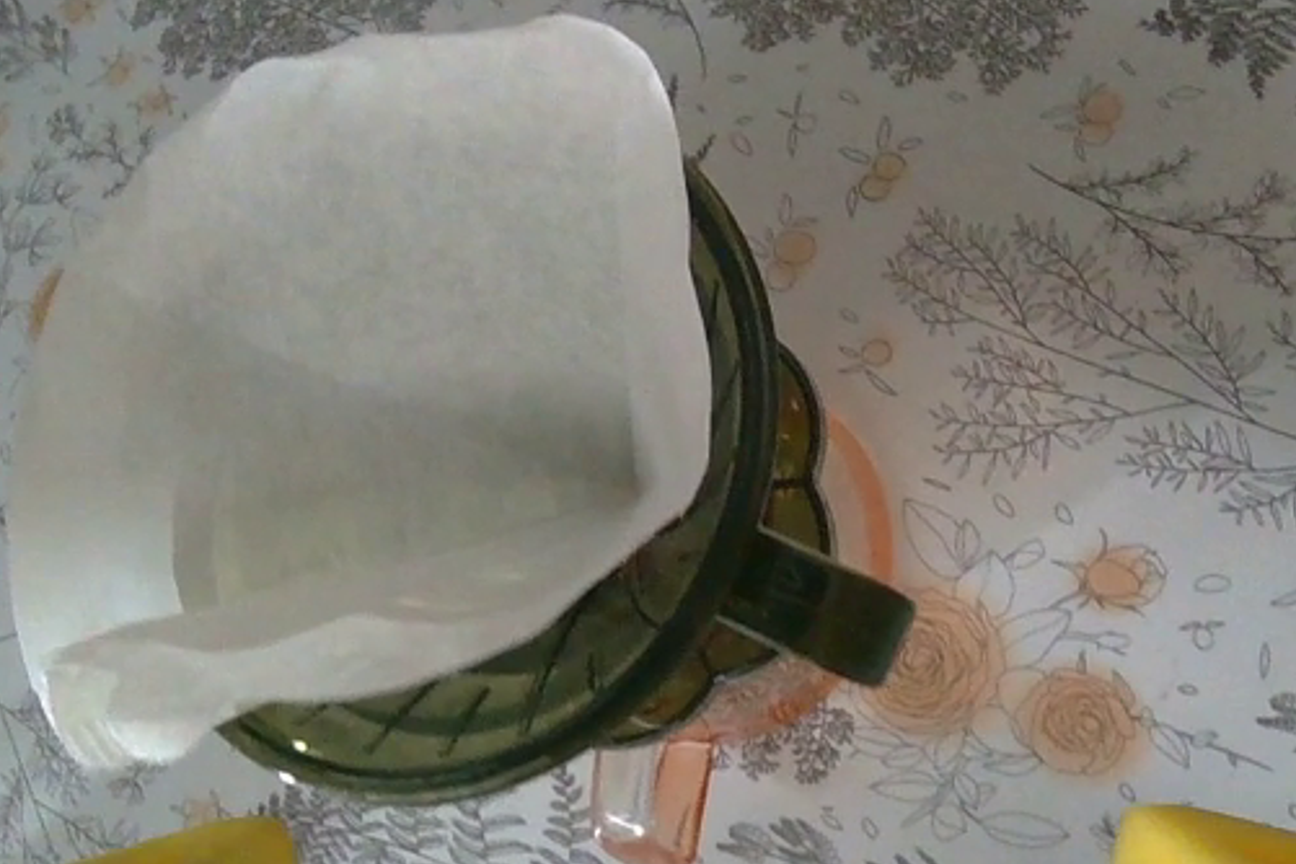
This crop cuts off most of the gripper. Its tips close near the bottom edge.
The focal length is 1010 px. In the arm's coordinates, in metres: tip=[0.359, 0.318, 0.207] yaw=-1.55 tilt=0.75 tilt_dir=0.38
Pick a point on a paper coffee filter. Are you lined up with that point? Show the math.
Paper coffee filter: pixel (371, 373)
Going straight down, the gripper lands at: (923, 777)
Error right in the image ≈ -0.065 m
Error up in the image ≈ 0.068 m
Image right, in the arm's axes = (cos(yaw), sin(yaw)) = (cos(-1.55), sin(-1.55)) = (0.021, -1.000)
Image up, in the arm's axes = (-sin(yaw), cos(yaw)) = (1.000, 0.021)
Move = error right × image right + error up × image up = -0.065 × (0.021, -1.000) + 0.068 × (1.000, 0.021) = (0.067, 0.066) m
New position = tip + move = (0.359, 0.318) + (0.067, 0.066) = (0.426, 0.384) m
Length of the move = √(0.067² + 0.066²) = 0.094 m
Lined up (within 0.02 m)? 0.094 ≥ 0.02, so no
